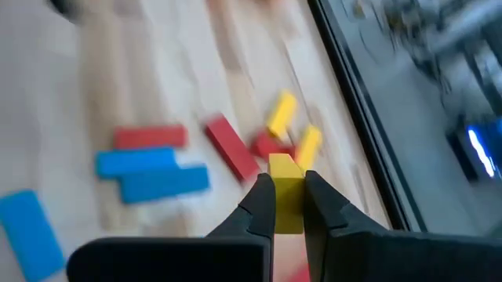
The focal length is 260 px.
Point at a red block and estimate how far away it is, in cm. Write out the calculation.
Pixel: (229, 145)
Edge pixels: (211, 120), (251, 176)
Apparent size = √((251 − 211)² + (176 − 120)²) = 69 px
Actual size ≈ 8.6 cm
Depth = focal length × actual size / apparent size = 260 × 8.6 / 69 = 32.4 cm
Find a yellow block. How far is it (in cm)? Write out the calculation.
Pixel: (281, 117)
Edge pixels: (275, 110), (292, 118)
Apparent size = √((292 − 275)² + (118 − 110)²) = 19 px
Actual size ≈ 2.9 cm
Depth = focal length × actual size / apparent size = 260 × 2.9 / 19 = 39.7 cm
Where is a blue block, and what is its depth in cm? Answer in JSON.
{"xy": [23, 220], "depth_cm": 21.1}
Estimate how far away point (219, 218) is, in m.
0.298
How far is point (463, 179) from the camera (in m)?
2.245
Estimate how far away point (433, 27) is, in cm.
270.5
